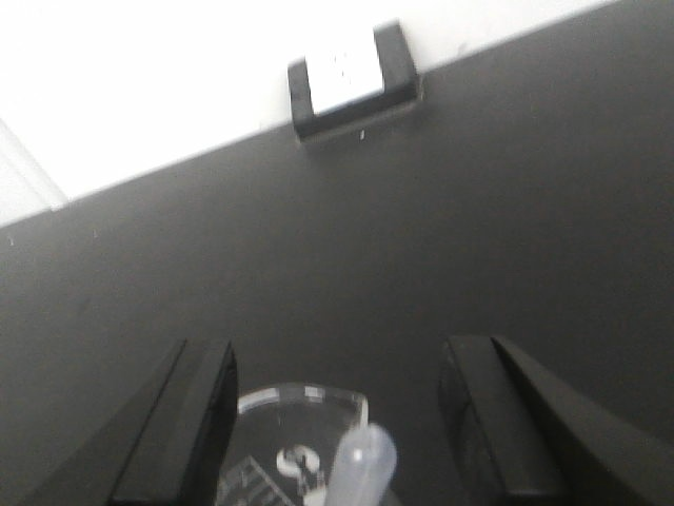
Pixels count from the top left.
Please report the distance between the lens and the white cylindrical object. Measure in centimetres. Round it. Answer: 14 cm
